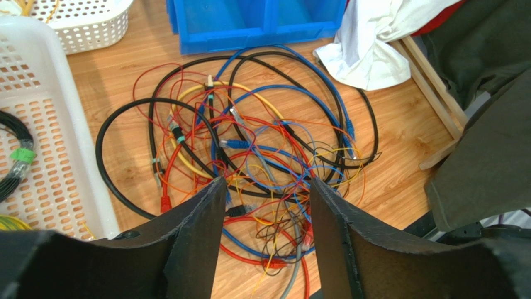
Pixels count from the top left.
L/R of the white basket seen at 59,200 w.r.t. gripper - left
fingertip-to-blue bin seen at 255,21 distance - 16.2 inches
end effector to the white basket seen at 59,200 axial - 3.5 inches
